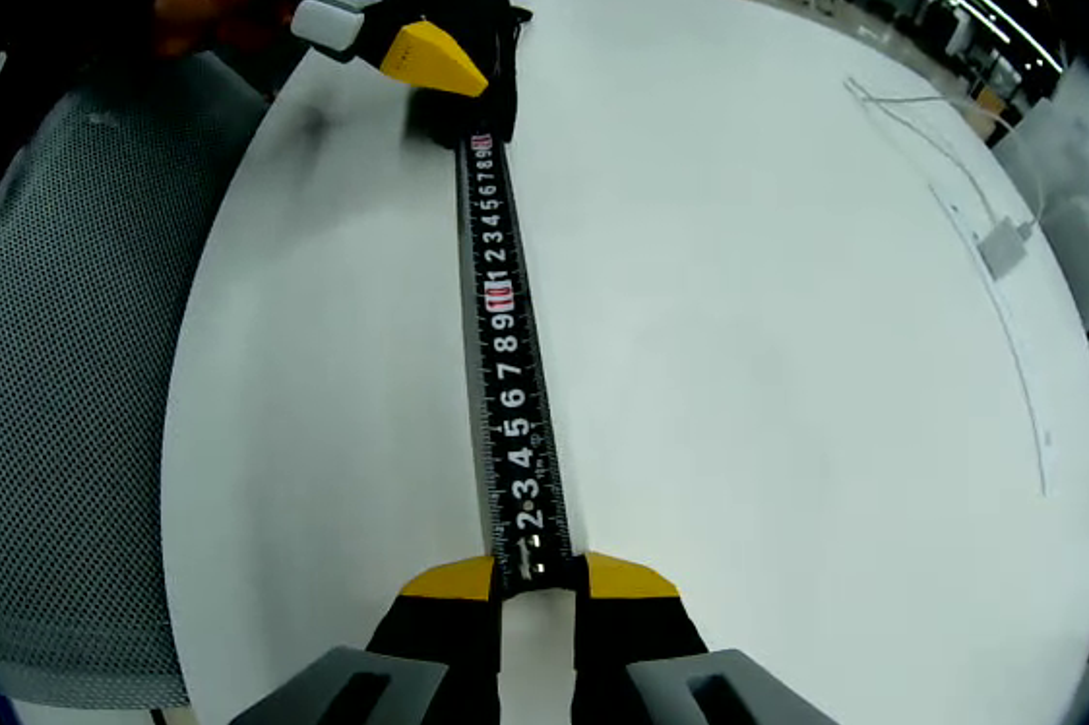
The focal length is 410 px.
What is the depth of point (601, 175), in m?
0.188
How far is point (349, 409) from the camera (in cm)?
14.5
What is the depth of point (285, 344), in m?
0.156
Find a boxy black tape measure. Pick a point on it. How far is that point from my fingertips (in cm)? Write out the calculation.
Where the fingertips would meet: at (551, 541), depth ~ 12.5 cm
Boxy black tape measure: at (516, 448), depth ~ 11.9 cm
Forward = object depth - fingertip depth = 11.9 - 12.5 = -0.6 cm
Right of the fingertips ~ -1.1 cm
Down from the fingertips ~ -3.4 cm
Straight-line distance = sqrt(forward**2 + right**2 + down**2) = sqrt((-0.6)**2 + (-1.1)**2 + (-3.4)**2) = 3.6 cm
